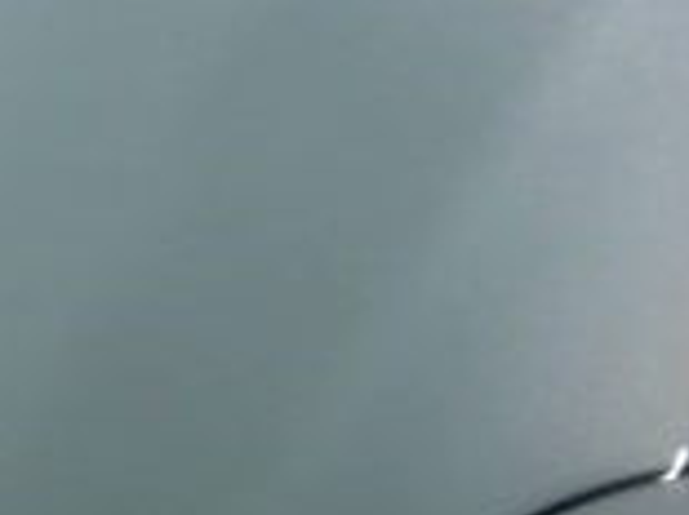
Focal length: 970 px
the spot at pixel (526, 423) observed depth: 6.4 centimeters
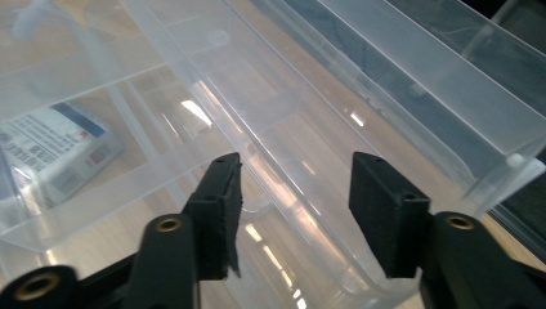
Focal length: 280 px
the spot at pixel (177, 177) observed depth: 27.0 centimeters
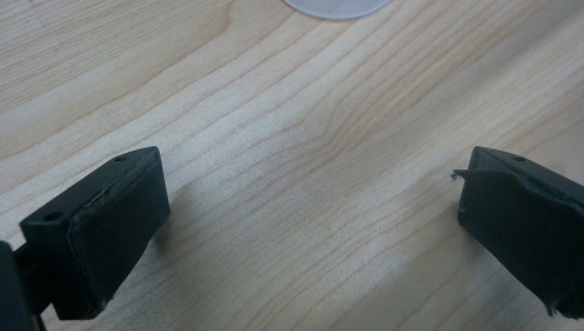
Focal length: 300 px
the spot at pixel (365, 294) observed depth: 8.5 centimeters
